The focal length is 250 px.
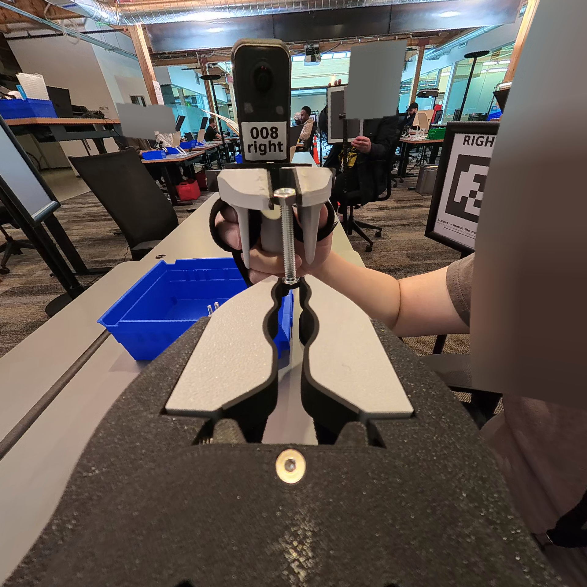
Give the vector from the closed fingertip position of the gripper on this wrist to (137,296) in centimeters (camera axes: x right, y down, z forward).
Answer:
(-29.5, 1.4, 32.3)

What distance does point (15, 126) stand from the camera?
1623 mm

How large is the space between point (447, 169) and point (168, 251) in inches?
36.44

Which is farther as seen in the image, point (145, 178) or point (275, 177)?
point (145, 178)

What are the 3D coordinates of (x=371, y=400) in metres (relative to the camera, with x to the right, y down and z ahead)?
(0.021, 0.029, 0.067)

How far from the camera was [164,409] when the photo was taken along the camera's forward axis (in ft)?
0.207

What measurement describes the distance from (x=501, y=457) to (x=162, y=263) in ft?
2.188

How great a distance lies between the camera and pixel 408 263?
2.116 metres

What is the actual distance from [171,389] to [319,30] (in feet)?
21.764

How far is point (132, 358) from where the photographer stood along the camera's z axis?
44.9cm

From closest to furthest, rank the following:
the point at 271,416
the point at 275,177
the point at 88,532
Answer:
1. the point at 88,532
2. the point at 275,177
3. the point at 271,416

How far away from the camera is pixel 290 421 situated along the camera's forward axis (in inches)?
13.36

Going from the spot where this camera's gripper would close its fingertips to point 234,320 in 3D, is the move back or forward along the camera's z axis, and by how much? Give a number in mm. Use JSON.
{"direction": "back", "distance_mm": 51}

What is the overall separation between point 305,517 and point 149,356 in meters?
0.468

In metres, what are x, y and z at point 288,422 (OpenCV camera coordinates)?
(-0.007, 0.177, 0.337)

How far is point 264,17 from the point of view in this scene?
456.2 cm

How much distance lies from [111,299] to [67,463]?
0.404m

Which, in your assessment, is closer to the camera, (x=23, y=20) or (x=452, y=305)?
(x=452, y=305)

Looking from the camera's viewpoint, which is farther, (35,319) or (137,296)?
(35,319)

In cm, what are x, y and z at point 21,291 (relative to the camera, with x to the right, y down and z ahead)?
(-228.7, -1.4, 206.9)

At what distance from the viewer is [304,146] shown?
3.237m

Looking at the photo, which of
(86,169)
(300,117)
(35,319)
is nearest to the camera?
(86,169)

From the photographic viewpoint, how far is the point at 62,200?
4892 millimetres

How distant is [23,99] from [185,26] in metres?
4.912

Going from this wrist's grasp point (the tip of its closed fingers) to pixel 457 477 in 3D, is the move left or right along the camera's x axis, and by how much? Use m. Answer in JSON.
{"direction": "right", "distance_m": 0.035}

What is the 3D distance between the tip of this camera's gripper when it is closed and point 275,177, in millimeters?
95

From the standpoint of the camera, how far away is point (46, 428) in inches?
13.67
